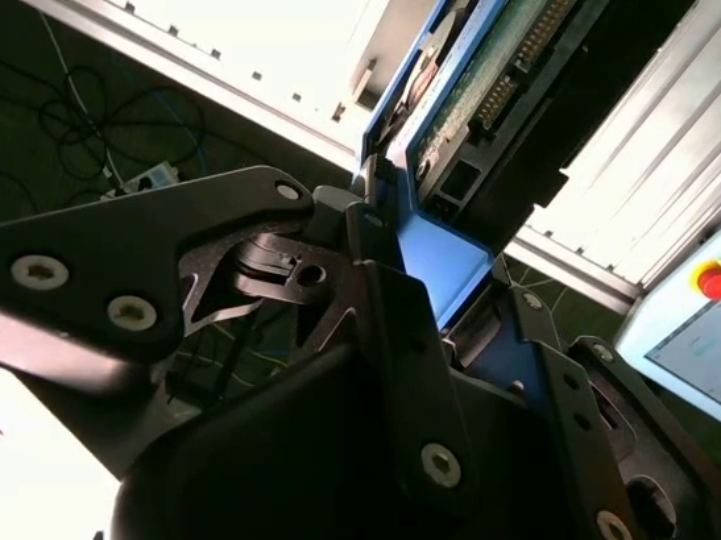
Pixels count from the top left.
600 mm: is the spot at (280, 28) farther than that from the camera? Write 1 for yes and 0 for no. 0
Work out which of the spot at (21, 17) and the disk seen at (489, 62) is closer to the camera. The disk seen at (489, 62).
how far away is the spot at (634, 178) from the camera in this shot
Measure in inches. 19.0 in.
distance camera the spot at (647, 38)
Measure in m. 0.105 m.
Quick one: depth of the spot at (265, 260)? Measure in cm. 11.0 cm.
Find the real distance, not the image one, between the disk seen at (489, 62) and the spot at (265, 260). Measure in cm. 7.6 cm.
